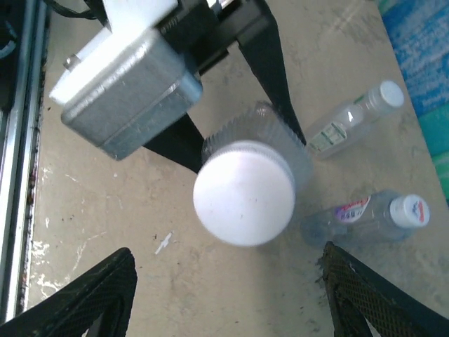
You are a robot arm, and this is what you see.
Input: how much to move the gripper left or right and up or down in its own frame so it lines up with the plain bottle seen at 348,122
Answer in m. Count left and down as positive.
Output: (-0.170, 0.051)
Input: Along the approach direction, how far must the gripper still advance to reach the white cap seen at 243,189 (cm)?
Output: 1.7
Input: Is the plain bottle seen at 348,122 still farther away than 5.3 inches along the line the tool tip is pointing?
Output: yes
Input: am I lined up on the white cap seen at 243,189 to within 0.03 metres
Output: yes
